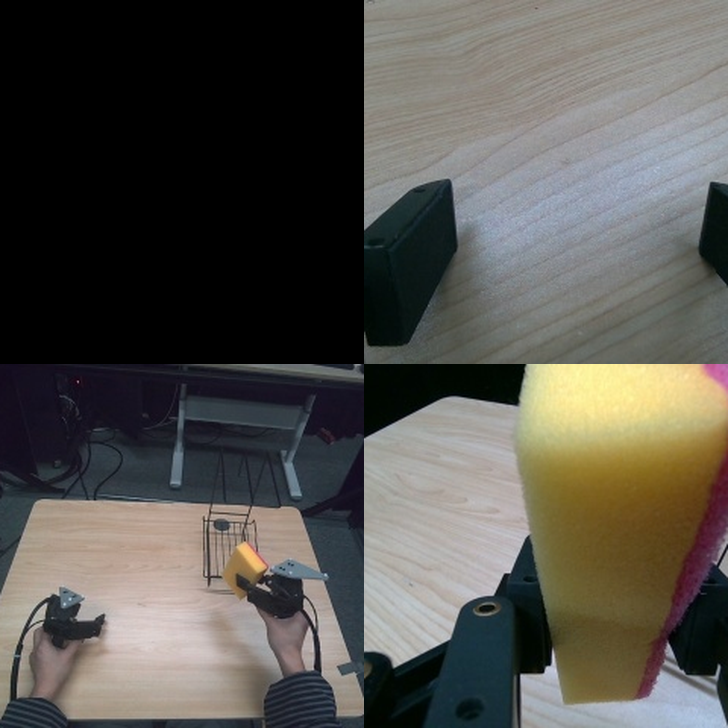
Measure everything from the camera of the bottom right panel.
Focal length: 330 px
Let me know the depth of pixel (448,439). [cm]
52.0 cm
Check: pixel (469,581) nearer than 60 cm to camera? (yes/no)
yes
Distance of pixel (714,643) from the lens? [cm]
7.5 cm
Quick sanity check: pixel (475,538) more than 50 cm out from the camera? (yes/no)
no
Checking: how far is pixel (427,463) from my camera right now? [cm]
47.5 cm
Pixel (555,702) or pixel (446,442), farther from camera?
pixel (446,442)
